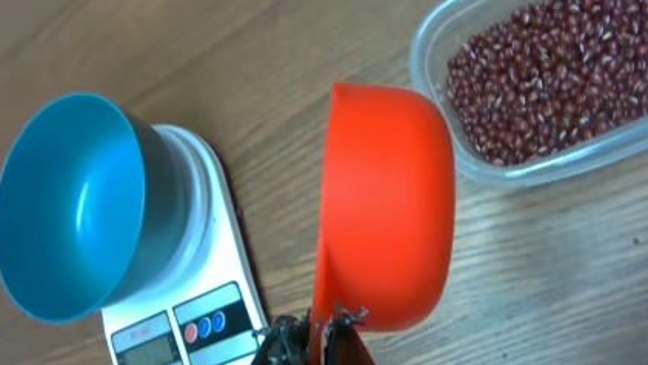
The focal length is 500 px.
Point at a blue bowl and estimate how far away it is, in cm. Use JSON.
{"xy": [91, 210], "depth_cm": 43.1}
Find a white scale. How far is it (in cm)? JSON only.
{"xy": [183, 339], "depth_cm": 39.3}
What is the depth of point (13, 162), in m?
0.397
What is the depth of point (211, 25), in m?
0.465
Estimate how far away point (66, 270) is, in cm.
40.8
